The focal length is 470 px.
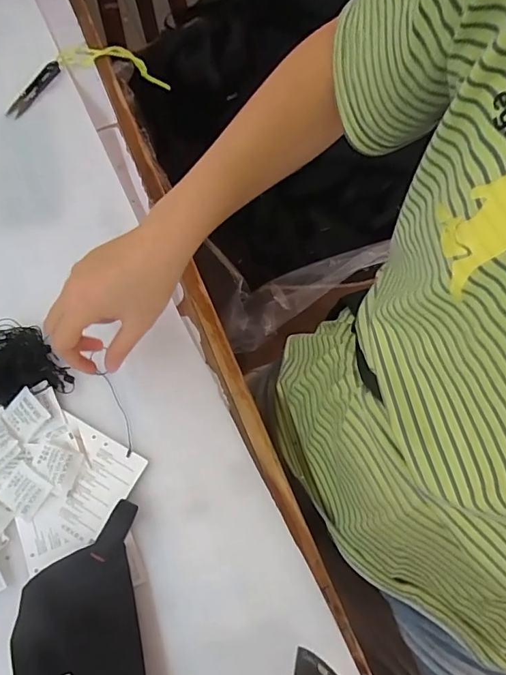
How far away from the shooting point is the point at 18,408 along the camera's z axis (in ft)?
1.351

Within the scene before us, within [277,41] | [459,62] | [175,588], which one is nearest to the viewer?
[459,62]

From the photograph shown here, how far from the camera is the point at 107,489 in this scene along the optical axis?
0.391 metres

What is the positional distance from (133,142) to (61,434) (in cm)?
36.0

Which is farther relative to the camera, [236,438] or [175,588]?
[236,438]

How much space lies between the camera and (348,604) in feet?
1.406

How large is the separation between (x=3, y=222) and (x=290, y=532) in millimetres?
437

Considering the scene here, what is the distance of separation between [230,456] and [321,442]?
86 mm

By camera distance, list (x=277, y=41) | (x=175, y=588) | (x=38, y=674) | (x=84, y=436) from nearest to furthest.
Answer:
(x=38, y=674) < (x=175, y=588) < (x=84, y=436) < (x=277, y=41)

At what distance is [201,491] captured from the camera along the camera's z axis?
39.5 centimetres

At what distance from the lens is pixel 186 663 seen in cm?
34.1

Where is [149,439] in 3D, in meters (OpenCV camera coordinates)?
(-0.094, 0.093, 0.412)

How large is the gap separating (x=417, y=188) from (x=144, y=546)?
0.331 m

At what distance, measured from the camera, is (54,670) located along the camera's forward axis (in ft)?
0.983

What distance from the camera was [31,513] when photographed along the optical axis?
38.0 centimetres

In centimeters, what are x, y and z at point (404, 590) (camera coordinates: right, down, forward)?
(12.4, 21.0, 38.5)

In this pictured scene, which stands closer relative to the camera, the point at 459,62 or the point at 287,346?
the point at 459,62

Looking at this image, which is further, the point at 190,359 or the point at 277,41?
the point at 277,41

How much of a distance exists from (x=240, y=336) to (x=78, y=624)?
0.453 metres

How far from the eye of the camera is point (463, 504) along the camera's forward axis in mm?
288

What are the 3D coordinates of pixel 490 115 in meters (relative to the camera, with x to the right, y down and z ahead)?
(0.108, -0.100, 0.238)

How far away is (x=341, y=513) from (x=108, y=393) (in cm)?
23.4

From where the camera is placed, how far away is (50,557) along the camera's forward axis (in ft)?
1.207
